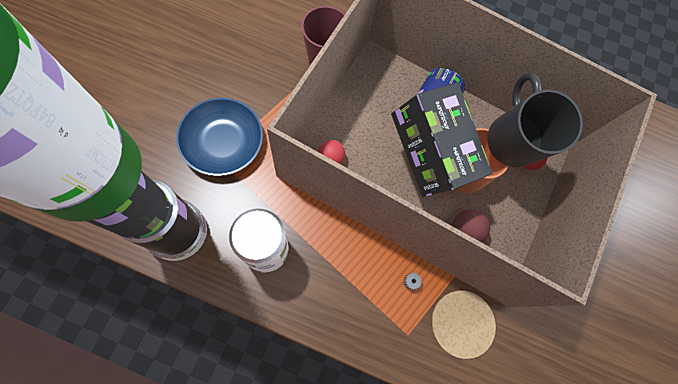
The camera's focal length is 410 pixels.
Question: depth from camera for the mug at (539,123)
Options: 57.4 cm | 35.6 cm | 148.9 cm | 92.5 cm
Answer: 57.4 cm

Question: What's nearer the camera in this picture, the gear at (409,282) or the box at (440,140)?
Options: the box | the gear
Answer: the box

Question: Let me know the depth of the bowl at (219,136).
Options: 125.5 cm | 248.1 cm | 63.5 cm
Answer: 63.5 cm

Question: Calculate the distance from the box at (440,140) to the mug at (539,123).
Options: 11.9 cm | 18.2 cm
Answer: 18.2 cm

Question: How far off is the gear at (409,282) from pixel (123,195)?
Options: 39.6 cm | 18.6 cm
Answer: 39.6 cm

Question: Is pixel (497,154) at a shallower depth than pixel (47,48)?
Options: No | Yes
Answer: Yes

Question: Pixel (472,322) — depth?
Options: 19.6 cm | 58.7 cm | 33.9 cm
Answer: 58.7 cm

